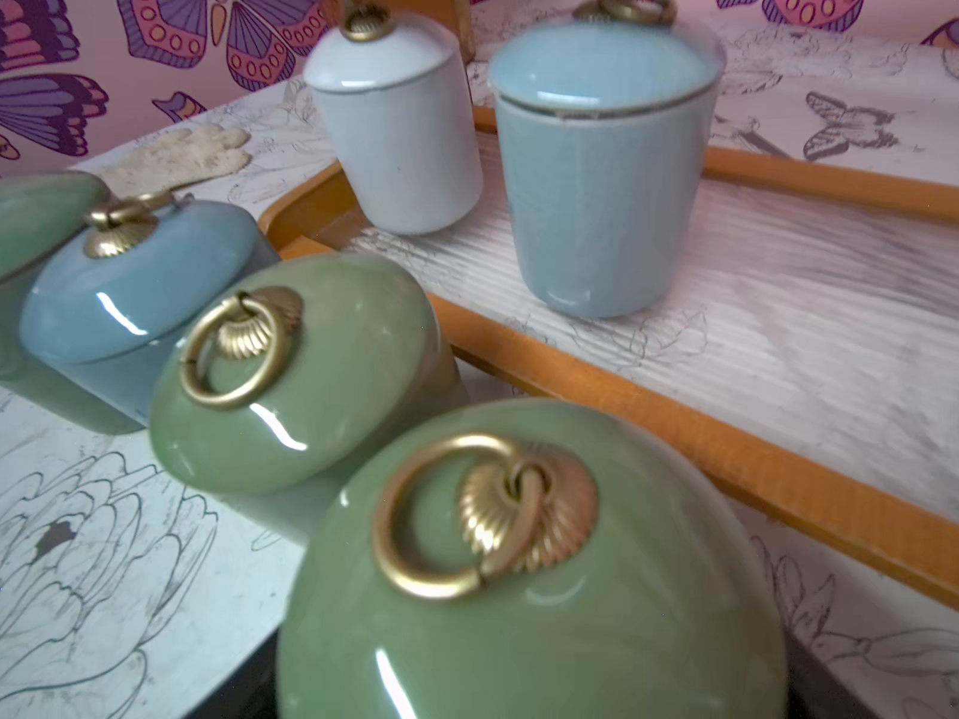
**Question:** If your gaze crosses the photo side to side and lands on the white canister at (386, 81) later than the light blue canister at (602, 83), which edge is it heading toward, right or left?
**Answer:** left

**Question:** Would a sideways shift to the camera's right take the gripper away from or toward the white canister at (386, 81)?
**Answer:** away from

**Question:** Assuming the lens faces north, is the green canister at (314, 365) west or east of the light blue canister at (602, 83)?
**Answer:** west

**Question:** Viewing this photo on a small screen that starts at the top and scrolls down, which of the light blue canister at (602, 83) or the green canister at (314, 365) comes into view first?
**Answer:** the light blue canister

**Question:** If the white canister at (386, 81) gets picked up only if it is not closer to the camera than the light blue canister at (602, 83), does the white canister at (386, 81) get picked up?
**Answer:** yes

